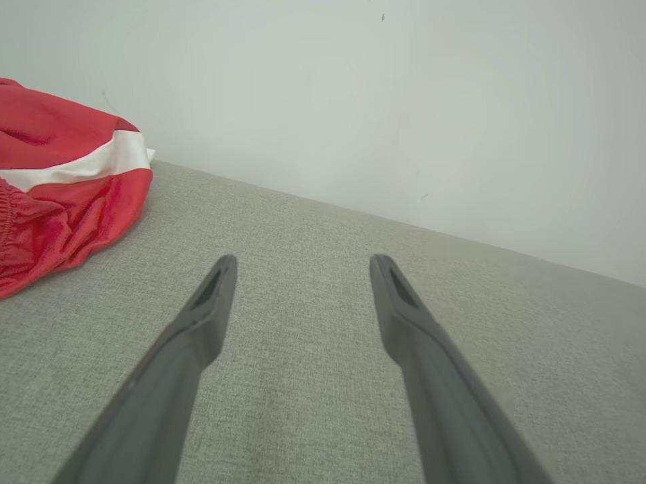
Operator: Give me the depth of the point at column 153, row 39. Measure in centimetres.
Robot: 49.4 cm, roughly.
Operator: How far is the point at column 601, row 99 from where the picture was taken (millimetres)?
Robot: Looks like 563 mm.
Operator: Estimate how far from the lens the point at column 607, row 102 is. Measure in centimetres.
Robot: 56.5 cm from the camera.
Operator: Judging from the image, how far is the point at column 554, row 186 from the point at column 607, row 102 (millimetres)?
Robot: Just about 153 mm.
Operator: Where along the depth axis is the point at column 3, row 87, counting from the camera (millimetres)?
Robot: 233 mm, roughly.
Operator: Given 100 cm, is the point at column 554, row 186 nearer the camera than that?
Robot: Yes.
